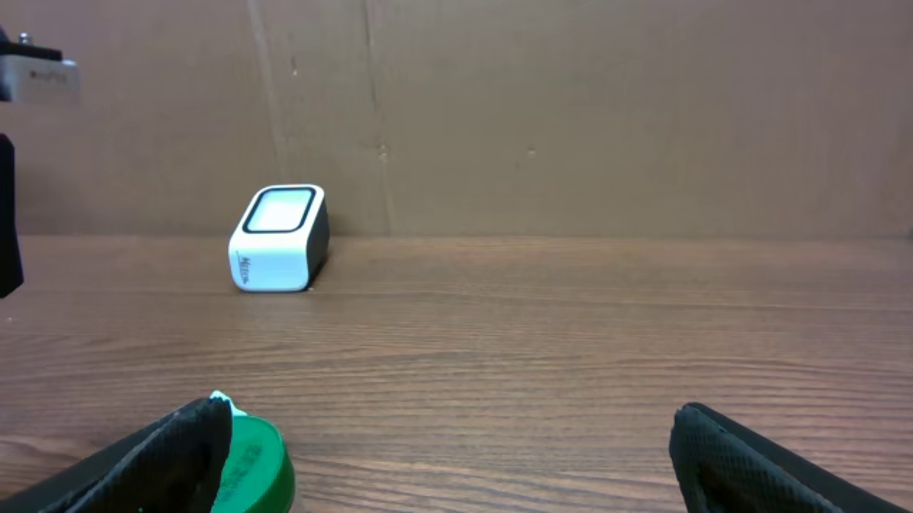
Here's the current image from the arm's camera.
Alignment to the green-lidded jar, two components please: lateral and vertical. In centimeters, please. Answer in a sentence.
The end effector points straight at the green-lidded jar after shifting 8.7 cm left and 10.3 cm down.
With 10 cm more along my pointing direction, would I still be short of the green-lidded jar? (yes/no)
No
